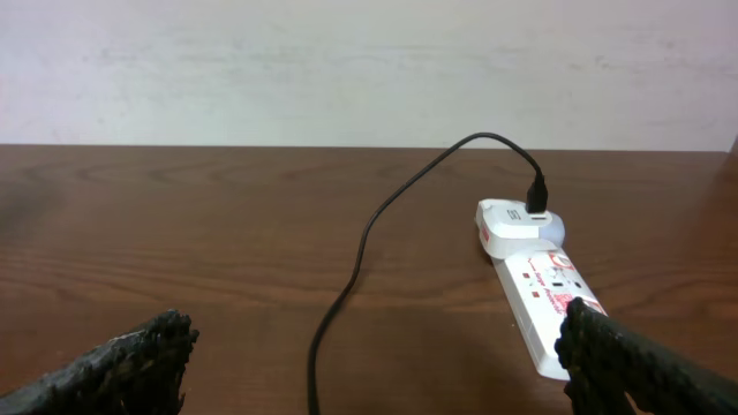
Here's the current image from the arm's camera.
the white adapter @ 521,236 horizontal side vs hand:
Right
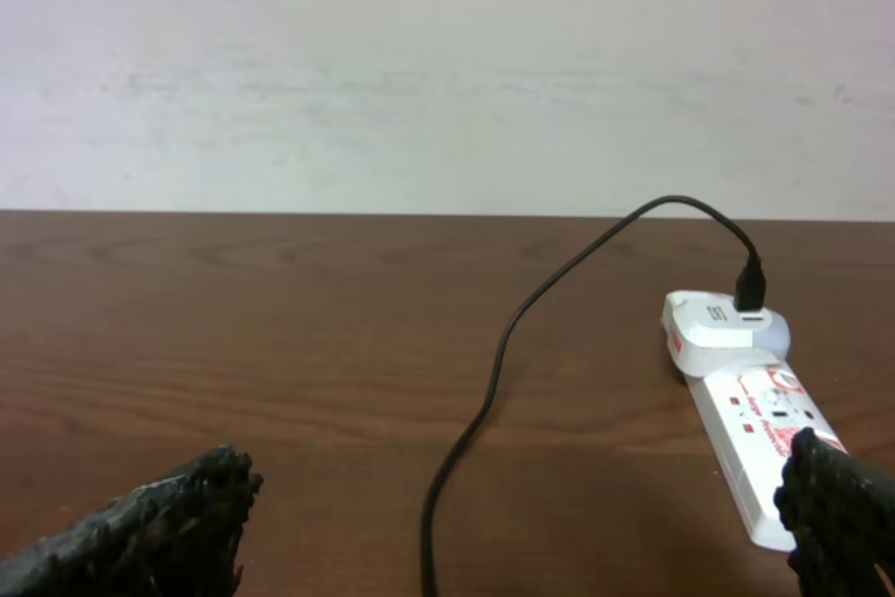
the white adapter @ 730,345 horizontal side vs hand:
Right
